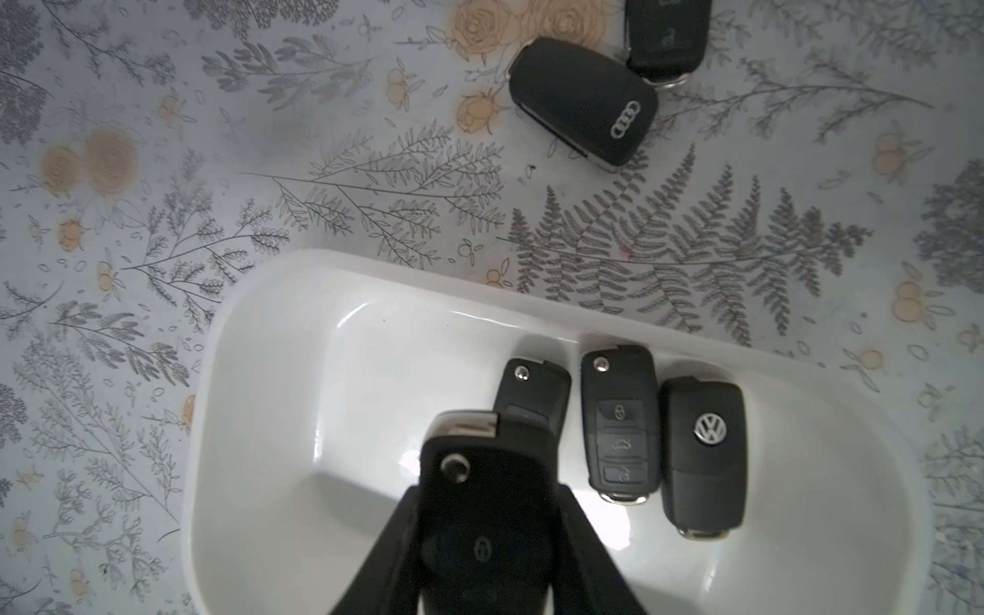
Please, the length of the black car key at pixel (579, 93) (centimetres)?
around 6.7 centimetres
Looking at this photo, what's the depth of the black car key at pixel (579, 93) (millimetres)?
around 150 millimetres
